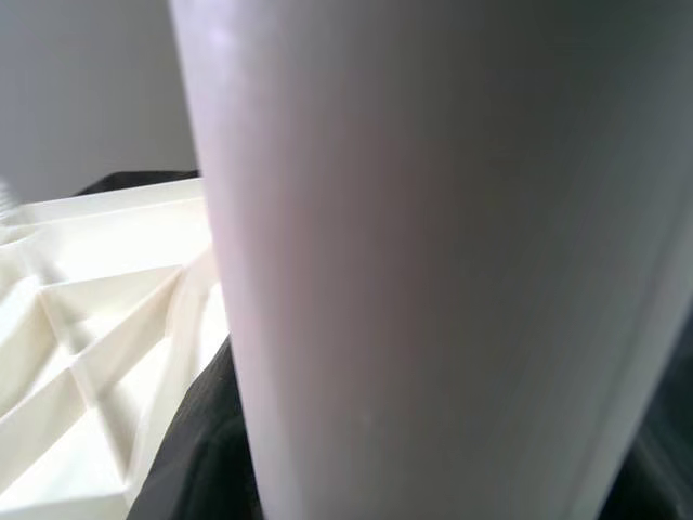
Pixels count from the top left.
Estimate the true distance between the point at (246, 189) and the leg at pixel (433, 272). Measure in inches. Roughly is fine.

roughly 1 inch

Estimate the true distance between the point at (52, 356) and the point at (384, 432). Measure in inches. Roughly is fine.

roughly 11 inches

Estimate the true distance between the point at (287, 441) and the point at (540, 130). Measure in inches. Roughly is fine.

roughly 2 inches

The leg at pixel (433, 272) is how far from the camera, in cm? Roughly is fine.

roughly 5 centimeters

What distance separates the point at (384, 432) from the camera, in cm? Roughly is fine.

roughly 6 centimeters

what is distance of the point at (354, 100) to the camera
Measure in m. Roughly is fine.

roughly 0.04 meters

